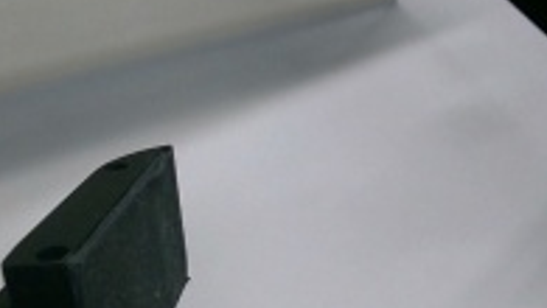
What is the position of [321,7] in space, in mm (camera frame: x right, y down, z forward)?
(31, -91, 388)

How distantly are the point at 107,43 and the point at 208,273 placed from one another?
12.5cm

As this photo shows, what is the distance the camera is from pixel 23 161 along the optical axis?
0.257 m

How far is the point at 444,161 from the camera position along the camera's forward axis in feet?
1.159

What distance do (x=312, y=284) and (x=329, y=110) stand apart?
4.54 inches

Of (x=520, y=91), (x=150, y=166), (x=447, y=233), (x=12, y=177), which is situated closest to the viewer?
(x=150, y=166)

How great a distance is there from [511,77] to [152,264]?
0.413 meters

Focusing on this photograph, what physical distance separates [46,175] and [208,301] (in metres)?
0.083

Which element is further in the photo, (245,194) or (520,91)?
(520,91)

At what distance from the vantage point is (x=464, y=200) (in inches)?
13.29

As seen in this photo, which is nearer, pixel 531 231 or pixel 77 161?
pixel 77 161

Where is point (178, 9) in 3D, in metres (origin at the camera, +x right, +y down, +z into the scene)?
(-0.049, -0.076, 0.336)

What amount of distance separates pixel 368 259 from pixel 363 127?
0.294 feet

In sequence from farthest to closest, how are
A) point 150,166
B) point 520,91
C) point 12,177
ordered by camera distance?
point 520,91, point 12,177, point 150,166

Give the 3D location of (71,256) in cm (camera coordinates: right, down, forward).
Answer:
(-2.3, 1.2, 7.2)

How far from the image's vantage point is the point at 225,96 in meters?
0.322

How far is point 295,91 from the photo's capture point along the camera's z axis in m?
0.346

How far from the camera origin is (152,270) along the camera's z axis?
9.5 centimetres

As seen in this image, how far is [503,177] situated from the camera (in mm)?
364

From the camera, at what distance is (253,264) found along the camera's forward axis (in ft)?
0.858

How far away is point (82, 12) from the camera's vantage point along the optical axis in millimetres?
310

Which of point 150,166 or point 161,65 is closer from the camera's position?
point 150,166

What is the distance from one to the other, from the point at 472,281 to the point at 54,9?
0.796 ft
